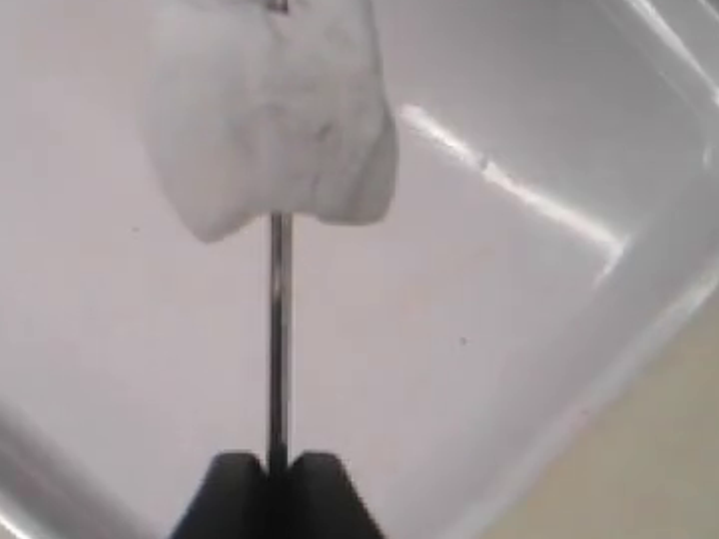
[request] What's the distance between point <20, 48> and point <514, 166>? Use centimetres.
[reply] ~11.5 cm
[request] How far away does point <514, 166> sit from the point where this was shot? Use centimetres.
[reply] Around 23.4 cm.
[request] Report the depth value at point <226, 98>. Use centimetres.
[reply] Looks like 10.6 cm.
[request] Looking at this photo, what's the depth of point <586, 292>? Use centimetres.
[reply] Point <586, 292> sits about 24.0 cm away.
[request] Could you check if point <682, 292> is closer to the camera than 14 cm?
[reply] no
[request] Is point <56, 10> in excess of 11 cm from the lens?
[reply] yes
